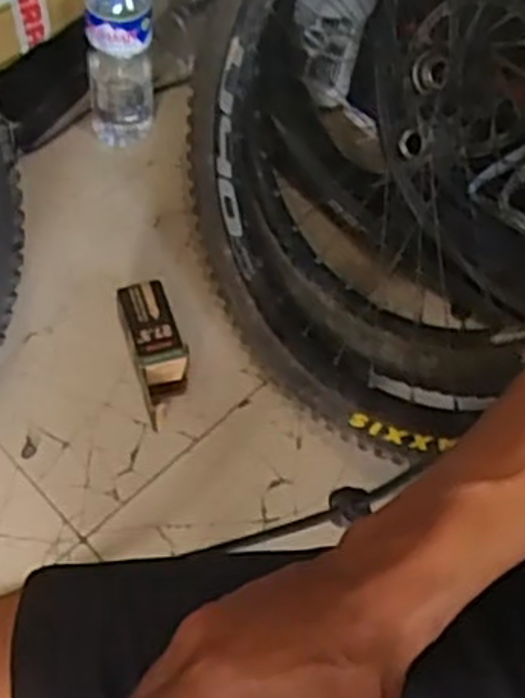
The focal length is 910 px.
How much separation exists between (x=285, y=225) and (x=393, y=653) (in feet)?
2.720

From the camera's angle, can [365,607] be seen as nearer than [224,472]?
Yes

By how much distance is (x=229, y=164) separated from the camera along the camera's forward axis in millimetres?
1132

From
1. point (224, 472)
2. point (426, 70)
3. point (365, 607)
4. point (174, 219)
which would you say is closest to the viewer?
point (365, 607)

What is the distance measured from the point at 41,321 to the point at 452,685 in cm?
81.7

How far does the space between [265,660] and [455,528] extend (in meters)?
0.098

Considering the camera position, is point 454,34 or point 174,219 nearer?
point 454,34

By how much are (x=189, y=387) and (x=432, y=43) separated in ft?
1.600

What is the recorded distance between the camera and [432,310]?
4.060 feet

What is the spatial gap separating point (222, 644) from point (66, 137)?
41.58 inches

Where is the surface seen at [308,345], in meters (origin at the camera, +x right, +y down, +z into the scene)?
(0.052, -0.005, 1.100)

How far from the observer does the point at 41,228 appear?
120.2 cm

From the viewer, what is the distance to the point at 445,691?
0.451 metres

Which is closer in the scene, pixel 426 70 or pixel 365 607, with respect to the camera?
pixel 365 607

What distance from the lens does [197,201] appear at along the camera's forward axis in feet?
3.858

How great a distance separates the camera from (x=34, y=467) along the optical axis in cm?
105.4

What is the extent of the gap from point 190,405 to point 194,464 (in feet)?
0.243

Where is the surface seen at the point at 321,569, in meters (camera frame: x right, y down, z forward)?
(0.025, 0.096, 0.410)

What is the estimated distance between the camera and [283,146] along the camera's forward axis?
3.966ft

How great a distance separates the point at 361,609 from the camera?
0.386 m

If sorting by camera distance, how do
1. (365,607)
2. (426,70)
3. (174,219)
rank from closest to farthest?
(365,607)
(426,70)
(174,219)

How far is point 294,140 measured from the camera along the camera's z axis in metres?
1.211

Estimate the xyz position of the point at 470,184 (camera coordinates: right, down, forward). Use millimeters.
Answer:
(274, -220, 1244)
